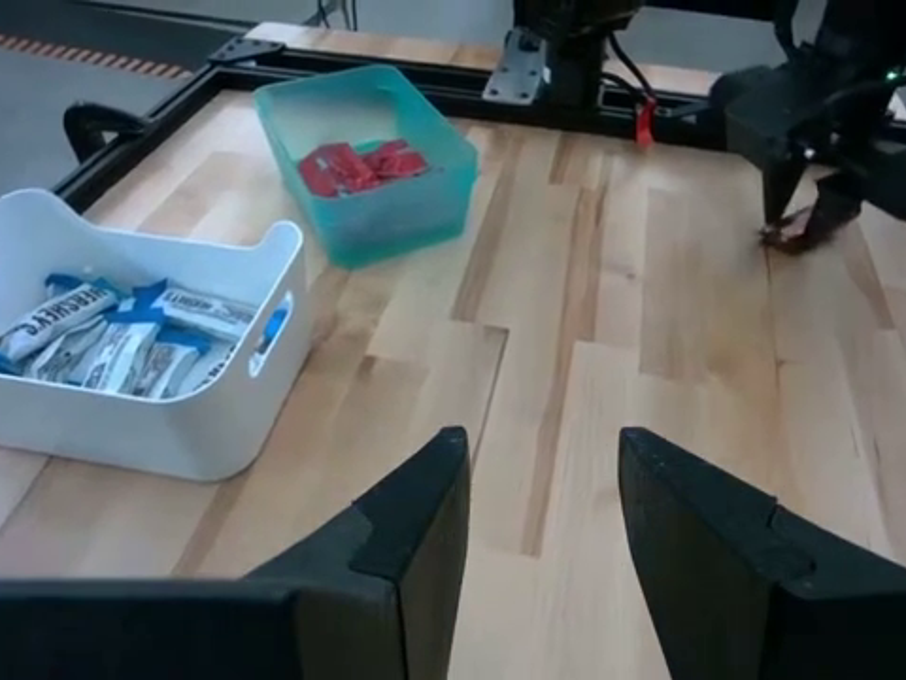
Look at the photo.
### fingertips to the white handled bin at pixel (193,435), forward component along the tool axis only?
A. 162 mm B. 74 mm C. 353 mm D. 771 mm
A

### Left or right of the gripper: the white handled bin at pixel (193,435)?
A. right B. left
B

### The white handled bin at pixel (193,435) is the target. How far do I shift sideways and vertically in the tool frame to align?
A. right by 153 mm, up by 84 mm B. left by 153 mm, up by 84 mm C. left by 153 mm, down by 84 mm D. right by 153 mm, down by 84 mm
C

